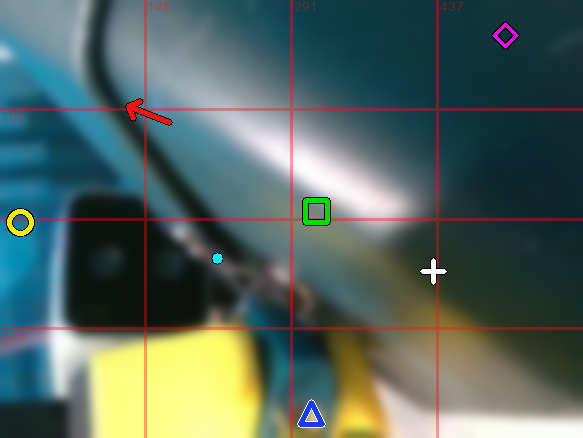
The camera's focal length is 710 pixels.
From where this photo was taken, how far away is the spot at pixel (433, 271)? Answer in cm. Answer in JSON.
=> {"estimate_cm": 6.3}
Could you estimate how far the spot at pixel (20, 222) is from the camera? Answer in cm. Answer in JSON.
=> {"estimate_cm": 81.5}
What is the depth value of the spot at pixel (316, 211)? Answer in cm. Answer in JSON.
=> {"estimate_cm": 6.7}
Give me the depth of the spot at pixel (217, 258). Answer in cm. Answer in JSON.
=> {"estimate_cm": 13.7}
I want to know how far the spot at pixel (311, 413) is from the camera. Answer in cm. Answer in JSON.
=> {"estimate_cm": 11.6}
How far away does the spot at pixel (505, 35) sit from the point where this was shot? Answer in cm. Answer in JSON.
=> {"estimate_cm": 5.7}
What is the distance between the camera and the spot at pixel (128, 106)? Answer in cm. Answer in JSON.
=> {"estimate_cm": 7.5}
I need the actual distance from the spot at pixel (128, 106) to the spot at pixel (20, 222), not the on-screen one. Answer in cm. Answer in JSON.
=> {"estimate_cm": 79.4}
